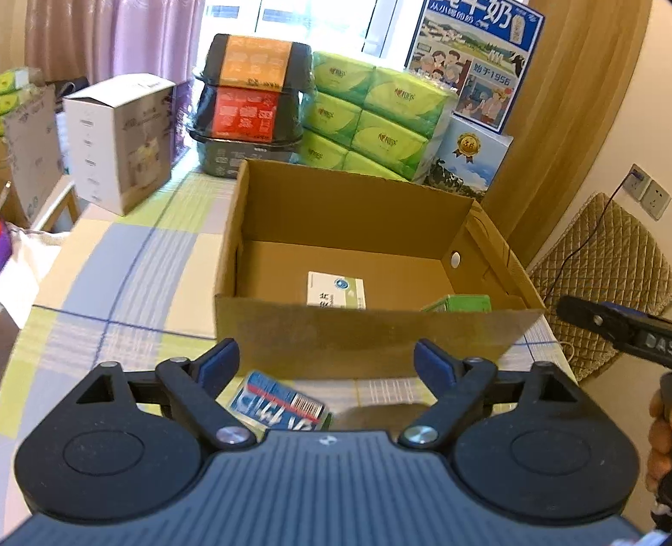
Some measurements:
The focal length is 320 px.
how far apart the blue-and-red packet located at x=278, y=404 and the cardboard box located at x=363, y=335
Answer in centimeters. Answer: 9.9
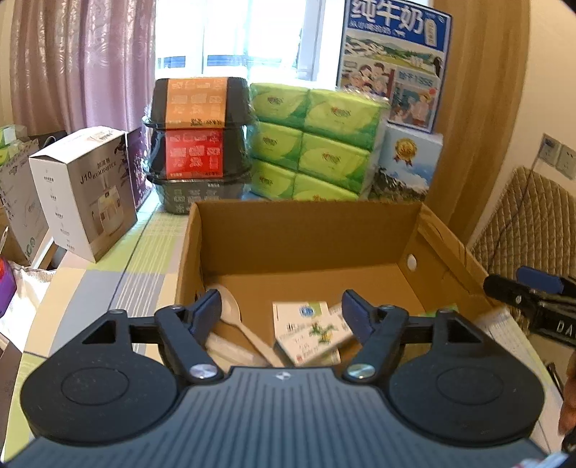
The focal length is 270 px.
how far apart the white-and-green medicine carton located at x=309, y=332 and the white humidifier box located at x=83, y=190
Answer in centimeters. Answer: 35.6
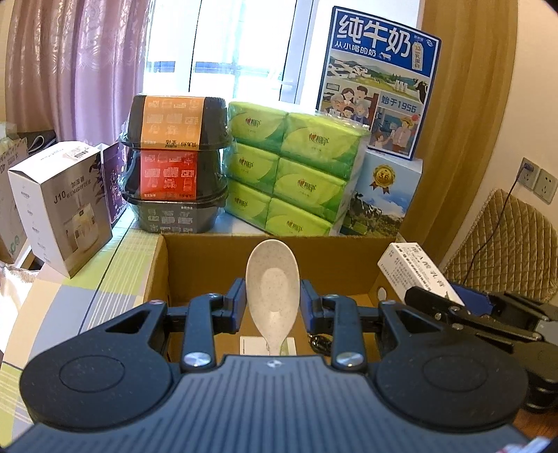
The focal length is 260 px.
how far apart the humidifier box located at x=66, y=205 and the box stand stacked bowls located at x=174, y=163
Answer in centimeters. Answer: 19.3
